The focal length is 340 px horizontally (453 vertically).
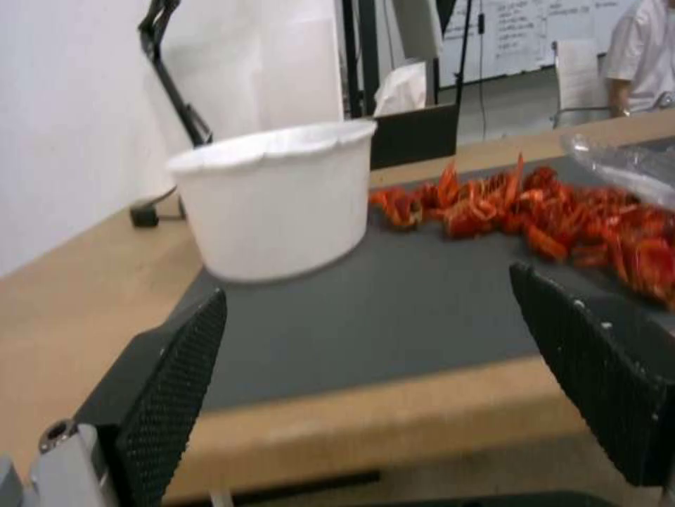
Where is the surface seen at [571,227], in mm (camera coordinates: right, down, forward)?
(186, -17, 268)

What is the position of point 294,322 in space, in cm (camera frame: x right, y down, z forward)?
(-3.4, 3.9, 27.0)

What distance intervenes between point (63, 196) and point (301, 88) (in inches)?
23.19

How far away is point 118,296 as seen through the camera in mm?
369

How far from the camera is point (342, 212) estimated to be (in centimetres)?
33.3

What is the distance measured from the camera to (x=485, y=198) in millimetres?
367

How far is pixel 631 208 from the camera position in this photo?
274mm

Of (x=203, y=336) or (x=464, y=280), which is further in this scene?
(x=464, y=280)

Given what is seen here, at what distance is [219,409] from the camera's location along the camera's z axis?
205 millimetres

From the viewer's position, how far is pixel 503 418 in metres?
0.180

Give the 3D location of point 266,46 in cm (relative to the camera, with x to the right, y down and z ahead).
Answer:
(-14.5, -32.6, 70.5)

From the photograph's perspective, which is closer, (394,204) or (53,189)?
(394,204)

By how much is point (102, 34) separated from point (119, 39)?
0.116 ft

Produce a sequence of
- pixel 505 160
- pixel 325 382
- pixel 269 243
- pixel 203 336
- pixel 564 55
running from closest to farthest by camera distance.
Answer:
pixel 203 336
pixel 325 382
pixel 269 243
pixel 505 160
pixel 564 55

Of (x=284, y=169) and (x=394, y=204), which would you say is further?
(x=394, y=204)

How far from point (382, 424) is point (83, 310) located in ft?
1.103

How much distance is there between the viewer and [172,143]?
767 mm

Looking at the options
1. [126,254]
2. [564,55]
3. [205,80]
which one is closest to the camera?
[126,254]

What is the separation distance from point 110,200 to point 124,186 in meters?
0.044

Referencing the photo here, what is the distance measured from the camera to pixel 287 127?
2.429 ft

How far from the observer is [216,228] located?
0.313 m

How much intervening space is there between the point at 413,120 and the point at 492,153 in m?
0.163

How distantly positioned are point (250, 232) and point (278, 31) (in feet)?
1.729
